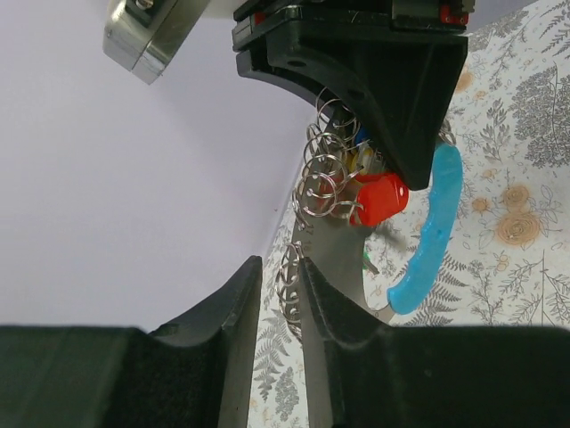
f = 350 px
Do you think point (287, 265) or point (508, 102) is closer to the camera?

Point (287, 265)

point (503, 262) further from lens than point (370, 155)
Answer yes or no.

Yes

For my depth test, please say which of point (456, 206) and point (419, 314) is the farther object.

Point (419, 314)

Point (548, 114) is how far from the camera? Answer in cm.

Roughly 41.5 cm

